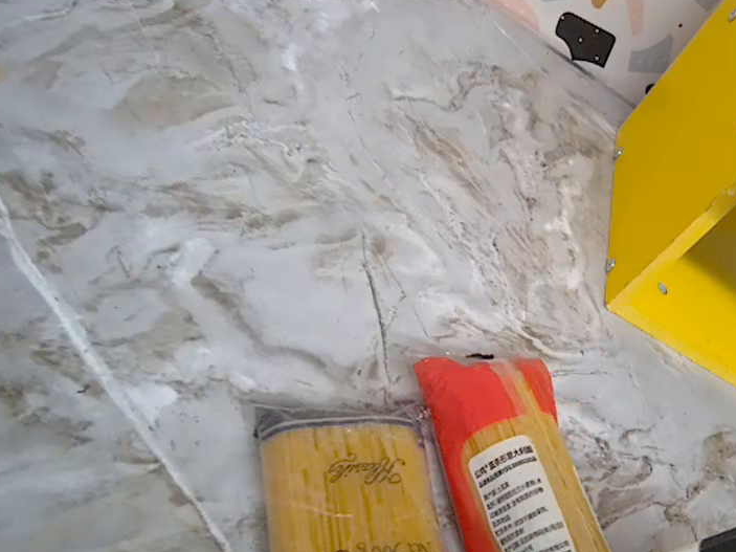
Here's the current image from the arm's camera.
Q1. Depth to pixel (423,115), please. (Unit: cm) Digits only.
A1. 51.2

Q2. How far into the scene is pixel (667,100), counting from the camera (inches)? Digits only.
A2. 21.4

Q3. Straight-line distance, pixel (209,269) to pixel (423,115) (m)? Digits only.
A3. 0.201

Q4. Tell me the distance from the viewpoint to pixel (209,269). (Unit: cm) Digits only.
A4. 37.8

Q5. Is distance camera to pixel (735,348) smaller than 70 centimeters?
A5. Yes.

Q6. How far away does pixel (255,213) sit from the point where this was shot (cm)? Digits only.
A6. 40.9

